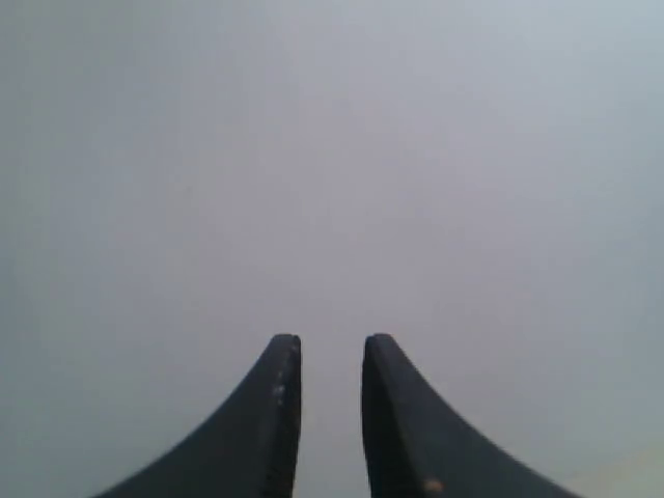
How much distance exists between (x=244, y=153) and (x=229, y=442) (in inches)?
16.09

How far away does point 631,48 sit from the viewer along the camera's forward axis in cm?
51.2

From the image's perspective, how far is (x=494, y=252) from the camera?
0.514m

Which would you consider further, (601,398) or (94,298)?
(601,398)

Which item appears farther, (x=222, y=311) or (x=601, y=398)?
(x=601, y=398)

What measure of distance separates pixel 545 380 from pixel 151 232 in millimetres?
420

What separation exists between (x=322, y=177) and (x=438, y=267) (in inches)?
5.74

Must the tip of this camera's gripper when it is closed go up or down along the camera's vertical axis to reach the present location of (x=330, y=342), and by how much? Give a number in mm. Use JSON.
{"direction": "down", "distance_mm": 77}

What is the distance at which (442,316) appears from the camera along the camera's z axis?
1.682 ft

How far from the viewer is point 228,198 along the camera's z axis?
1.533 feet

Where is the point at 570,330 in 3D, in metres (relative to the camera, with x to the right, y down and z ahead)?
(0.249, 0.105, 0.535)

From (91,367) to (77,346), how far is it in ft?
0.077

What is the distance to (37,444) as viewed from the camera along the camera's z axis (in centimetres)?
46.2

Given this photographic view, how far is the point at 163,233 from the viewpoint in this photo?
461mm

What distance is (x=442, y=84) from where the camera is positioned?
487mm

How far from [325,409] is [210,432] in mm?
450

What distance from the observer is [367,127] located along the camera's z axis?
0.480 m

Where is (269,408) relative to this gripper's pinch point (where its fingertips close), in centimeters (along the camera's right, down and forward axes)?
(-1.1, -0.5, -3.7)

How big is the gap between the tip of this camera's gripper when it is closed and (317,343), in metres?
0.384

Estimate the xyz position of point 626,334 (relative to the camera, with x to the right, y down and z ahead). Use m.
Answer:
(0.312, 0.111, 0.545)

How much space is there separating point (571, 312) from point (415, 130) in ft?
0.823

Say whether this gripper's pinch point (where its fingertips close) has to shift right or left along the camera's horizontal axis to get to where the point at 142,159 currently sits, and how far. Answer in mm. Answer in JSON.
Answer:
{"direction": "left", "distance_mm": 167}

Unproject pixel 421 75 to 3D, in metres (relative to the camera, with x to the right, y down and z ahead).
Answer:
(0.086, -0.145, 0.484)

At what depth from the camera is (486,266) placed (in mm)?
514
